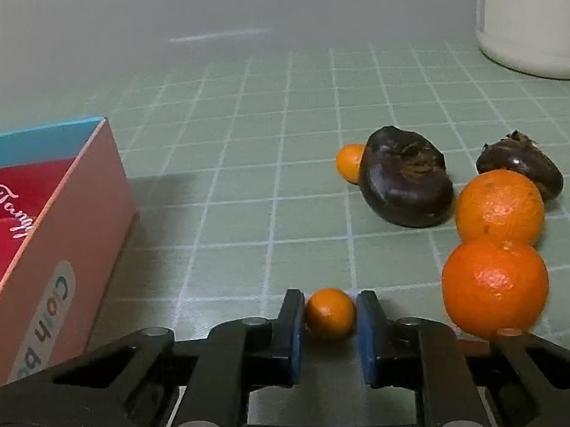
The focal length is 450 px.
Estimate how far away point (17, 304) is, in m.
0.118
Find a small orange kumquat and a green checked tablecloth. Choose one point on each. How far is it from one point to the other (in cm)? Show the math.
Small orange kumquat: pixel (329, 313), depth ≈ 14.2 cm
Green checked tablecloth: pixel (234, 199), depth ≈ 23.7 cm
Difference in the image plane ≈ 6.2 cm
Depth difference = 23.7 − 14.2 = 9.5 cm
Straight-line distance = √(difference in the image plane² + depth difference²) = √(6.2² + 9.5²) = 11.3 cm
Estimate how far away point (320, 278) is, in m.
0.188
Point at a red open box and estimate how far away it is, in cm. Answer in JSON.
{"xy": [48, 260], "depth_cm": 14.0}
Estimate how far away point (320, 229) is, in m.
0.214
